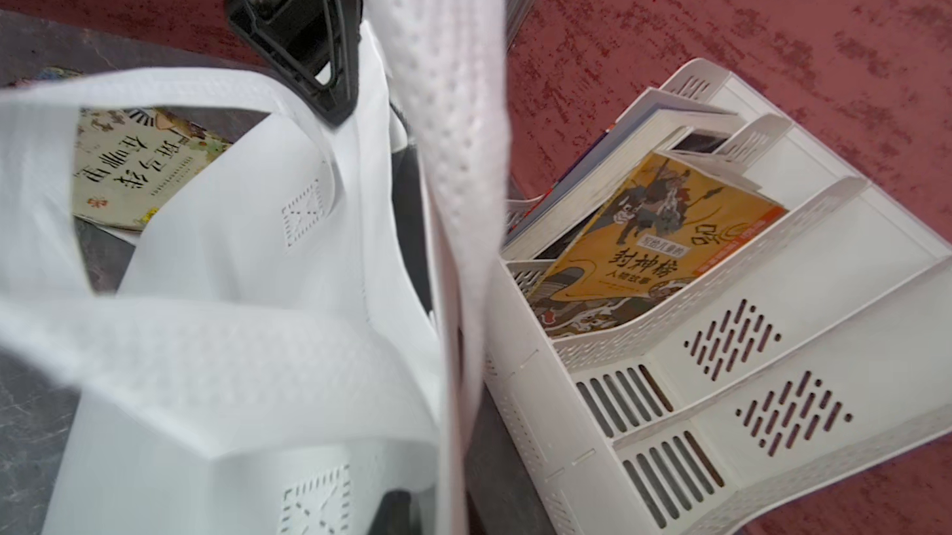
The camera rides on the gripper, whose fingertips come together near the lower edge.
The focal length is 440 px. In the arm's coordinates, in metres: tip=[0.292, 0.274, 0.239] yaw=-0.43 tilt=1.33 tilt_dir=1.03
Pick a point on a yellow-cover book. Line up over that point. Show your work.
Yellow-cover book: at (675, 219)
Where the gripper would land: (423, 515)
Offset right in the picture ≈ 0.228 m
Offset up in the picture ≈ 0.251 m
Picture right, in the arm's axes = (cos(yaw), sin(yaw)) = (cos(-0.43), sin(-0.43)) = (0.909, -0.417)
Picture up, in the arm's axes = (-sin(yaw), cos(yaw)) = (0.417, 0.909)
Move = offset right × picture right + offset up × picture up = 0.228 × (0.909, -0.417) + 0.251 × (0.417, 0.909) = (0.312, 0.133) m
New position = tip + move = (0.292, 0.274) + (0.312, 0.133) = (0.604, 0.407) m
Distance to move = √(0.312² + 0.133²) = 0.339 m
Lined up before the move (within 0.02 m)? 0.339 ≥ 0.02, so no
